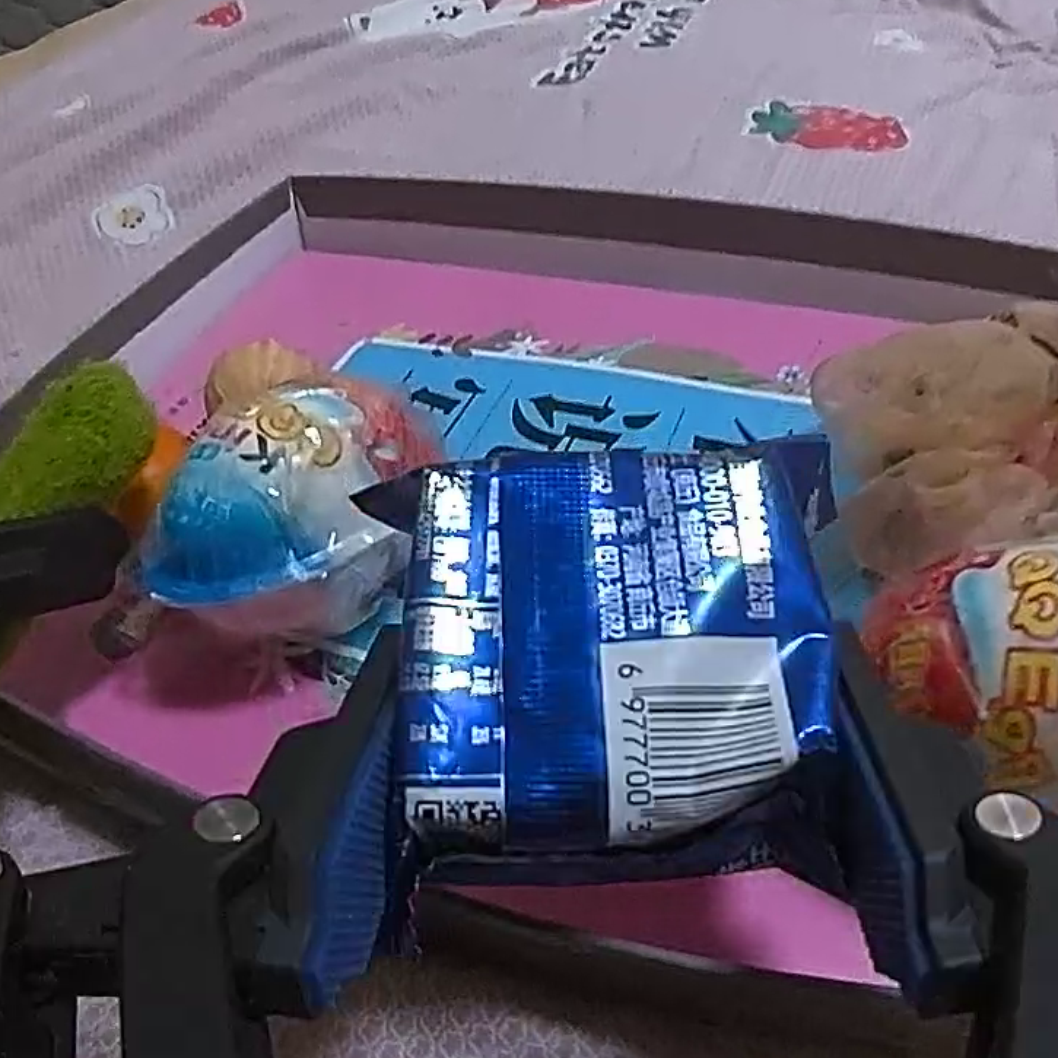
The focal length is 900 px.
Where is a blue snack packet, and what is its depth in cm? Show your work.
Position in the image: (616, 651)
Edge pixels: (401, 663), (833, 660)
Apparent span = √((833 - 401)² + (663 - 660)²) = 432 px
Actual span ≈ 5.0 cm
Distance from the camera = focal length · actual span / apparent span = 900 · 5.0 / 432 = 10.4 cm
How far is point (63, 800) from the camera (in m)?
0.150
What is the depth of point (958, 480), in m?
0.169
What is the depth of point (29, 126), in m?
0.455
